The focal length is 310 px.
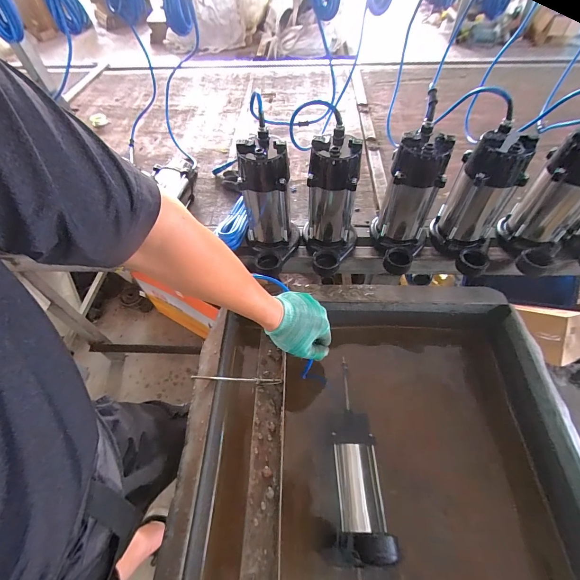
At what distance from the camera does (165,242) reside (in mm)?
301

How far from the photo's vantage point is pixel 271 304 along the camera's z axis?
460mm

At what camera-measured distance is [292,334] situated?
48.1cm

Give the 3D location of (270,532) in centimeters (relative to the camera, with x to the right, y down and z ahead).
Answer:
(-2.5, 31.7, 40.1)

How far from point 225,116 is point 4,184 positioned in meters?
1.010

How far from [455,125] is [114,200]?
1.114m

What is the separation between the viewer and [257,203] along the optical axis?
57.9 cm

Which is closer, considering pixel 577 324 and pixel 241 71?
pixel 577 324

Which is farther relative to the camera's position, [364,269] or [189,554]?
[364,269]

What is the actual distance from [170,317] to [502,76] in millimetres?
1637

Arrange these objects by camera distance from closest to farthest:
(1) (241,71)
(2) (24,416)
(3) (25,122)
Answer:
(3) (25,122) → (2) (24,416) → (1) (241,71)

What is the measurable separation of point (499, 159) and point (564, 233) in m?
0.259

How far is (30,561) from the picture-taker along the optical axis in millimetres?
252

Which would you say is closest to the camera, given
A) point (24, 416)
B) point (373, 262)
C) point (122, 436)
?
point (24, 416)

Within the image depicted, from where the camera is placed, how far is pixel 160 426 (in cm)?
56.1

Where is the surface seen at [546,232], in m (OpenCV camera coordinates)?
(0.519, -0.117, 0.623)

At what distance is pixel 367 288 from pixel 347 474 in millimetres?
340

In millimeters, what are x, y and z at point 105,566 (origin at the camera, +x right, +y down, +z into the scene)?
(-218, 328, 364)

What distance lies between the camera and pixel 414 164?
0.513 metres

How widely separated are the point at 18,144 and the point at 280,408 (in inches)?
17.21

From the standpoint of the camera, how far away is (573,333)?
1.031 metres

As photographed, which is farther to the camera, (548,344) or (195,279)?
(548,344)

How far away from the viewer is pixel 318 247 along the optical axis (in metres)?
0.654
